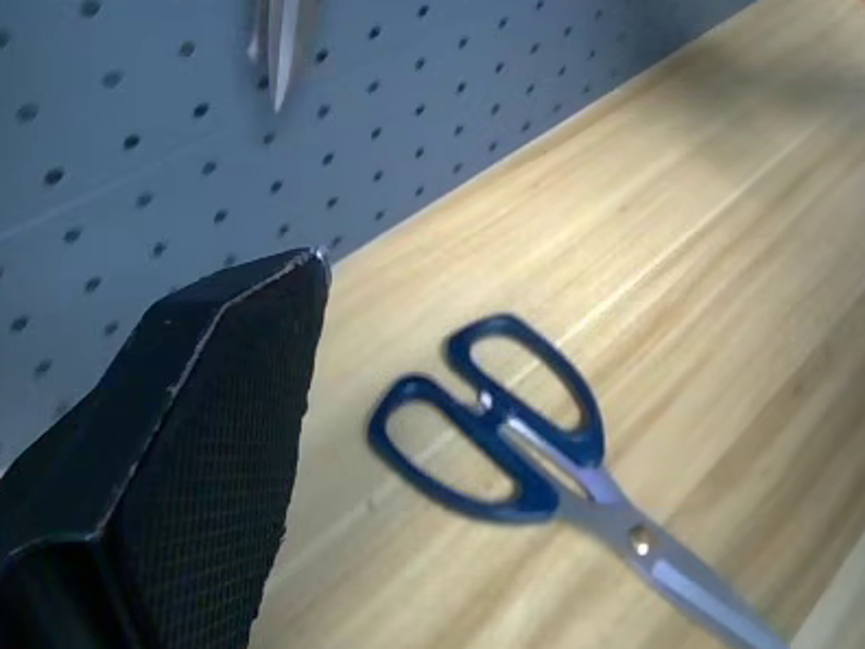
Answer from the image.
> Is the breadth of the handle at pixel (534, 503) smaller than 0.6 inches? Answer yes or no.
No.
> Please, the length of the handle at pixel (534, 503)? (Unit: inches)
Approx. 2.9 inches.
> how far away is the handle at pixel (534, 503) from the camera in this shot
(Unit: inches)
Approx. 11.6 inches.
